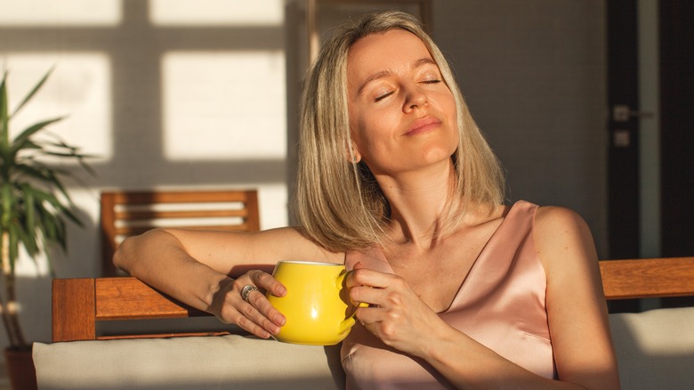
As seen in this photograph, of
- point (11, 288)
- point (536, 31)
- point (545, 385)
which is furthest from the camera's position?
point (536, 31)

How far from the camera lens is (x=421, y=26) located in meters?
1.58

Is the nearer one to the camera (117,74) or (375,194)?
(375,194)

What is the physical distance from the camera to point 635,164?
173 inches

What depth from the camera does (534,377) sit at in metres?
1.22

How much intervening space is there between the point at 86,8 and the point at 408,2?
165 centimetres

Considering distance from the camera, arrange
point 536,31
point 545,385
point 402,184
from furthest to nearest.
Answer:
1. point 536,31
2. point 402,184
3. point 545,385

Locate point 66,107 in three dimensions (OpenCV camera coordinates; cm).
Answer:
(-141, -44, 423)

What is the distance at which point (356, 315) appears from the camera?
1.14 meters

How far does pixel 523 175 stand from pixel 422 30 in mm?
3192

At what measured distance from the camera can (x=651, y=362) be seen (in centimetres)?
140

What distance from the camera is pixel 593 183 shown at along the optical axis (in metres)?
4.68

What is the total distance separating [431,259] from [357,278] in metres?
0.43

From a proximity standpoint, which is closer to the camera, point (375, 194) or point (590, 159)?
point (375, 194)

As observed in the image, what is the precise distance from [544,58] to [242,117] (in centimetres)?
169

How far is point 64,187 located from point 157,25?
944 mm

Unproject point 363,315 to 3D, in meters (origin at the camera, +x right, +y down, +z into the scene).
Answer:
(0.02, 0.16, 1.13)

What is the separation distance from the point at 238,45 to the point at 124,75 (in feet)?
1.96

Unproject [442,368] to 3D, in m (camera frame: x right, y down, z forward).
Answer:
(0.14, 0.25, 1.21)

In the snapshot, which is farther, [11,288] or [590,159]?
[590,159]

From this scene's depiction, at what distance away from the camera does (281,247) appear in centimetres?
156

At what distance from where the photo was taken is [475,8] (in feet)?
15.0

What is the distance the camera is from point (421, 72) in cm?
148
